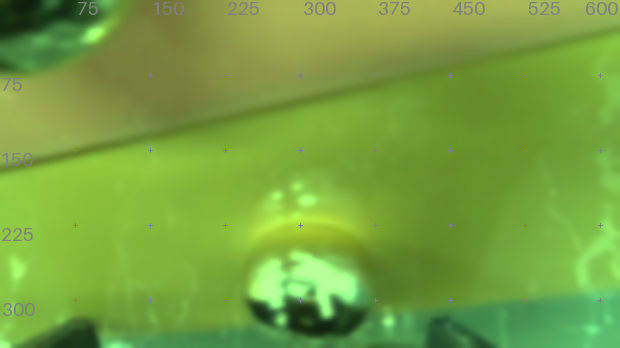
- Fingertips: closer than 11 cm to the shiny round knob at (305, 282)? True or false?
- true
